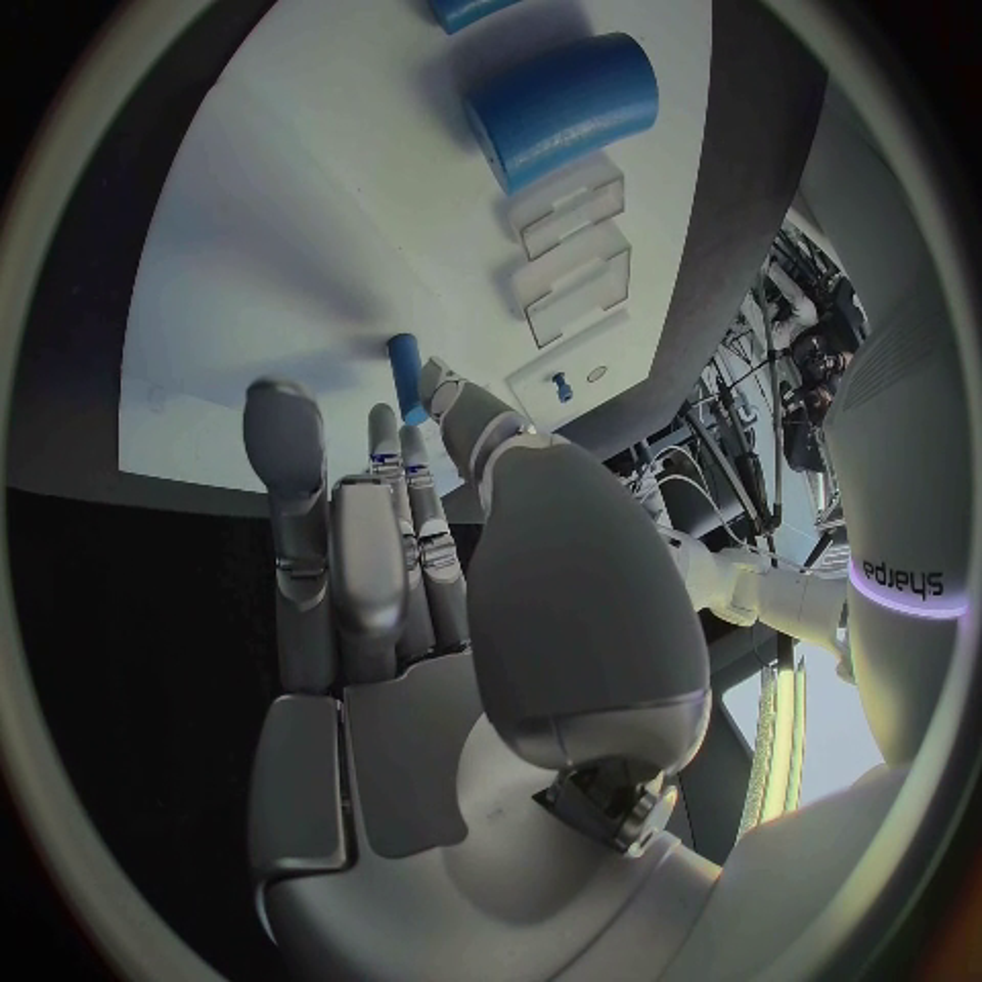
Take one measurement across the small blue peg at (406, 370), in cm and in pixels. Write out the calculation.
Real span ≈ 4.5 cm
Endpoints: (400, 334), (417, 424)
Apparent span = √((417 − 400)² + (424 − 334)²) = 92 px
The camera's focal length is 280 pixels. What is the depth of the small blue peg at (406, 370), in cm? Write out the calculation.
Depth = focal length × real span / apparent span = 280 × 4.5 / 92 = 13.7 cm
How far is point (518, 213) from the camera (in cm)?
10.5
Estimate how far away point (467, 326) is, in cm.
16.3
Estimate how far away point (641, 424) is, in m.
0.528
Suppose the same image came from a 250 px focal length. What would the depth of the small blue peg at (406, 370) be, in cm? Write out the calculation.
Depth = focal length × real span / apparent span = 250 × 4.5 / 92 = 12.2 cm
